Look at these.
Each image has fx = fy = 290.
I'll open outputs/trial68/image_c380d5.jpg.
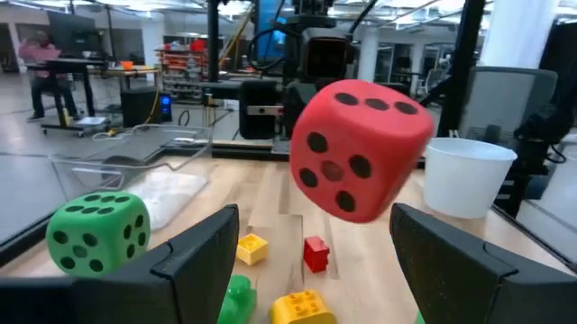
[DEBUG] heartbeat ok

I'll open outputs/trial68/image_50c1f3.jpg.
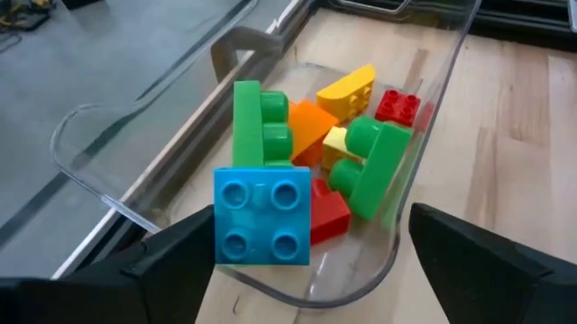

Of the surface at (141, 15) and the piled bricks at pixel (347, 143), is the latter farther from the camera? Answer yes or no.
no
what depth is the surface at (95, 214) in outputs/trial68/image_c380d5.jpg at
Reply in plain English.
The distance from the camera to the surface at (95, 214) in outputs/trial68/image_c380d5.jpg comes out to 0.314 metres.
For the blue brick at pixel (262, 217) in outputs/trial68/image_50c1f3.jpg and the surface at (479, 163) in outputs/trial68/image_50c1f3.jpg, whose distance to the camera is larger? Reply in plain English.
Comparing the surface at (479, 163) in outputs/trial68/image_50c1f3.jpg and the blue brick at pixel (262, 217) in outputs/trial68/image_50c1f3.jpg, the more distant object is the surface at (479, 163) in outputs/trial68/image_50c1f3.jpg.
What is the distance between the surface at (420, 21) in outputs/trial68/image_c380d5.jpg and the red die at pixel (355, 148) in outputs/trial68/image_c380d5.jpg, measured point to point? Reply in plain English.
The straight-line distance between the surface at (420, 21) in outputs/trial68/image_c380d5.jpg and the red die at pixel (355, 148) in outputs/trial68/image_c380d5.jpg is 5.117 metres.
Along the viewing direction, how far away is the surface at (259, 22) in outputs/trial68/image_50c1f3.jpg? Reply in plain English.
The z-distance from the camera to the surface at (259, 22) in outputs/trial68/image_50c1f3.jpg is 0.299 metres.
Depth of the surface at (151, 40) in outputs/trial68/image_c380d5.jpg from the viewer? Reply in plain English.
The surface at (151, 40) in outputs/trial68/image_c380d5.jpg sits 4.952 metres from the camera.
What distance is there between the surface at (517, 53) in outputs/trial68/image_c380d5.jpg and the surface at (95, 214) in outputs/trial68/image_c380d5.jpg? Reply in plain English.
The segment joining the surface at (517, 53) in outputs/trial68/image_c380d5.jpg and the surface at (95, 214) in outputs/trial68/image_c380d5.jpg has a length of 4.351 metres.
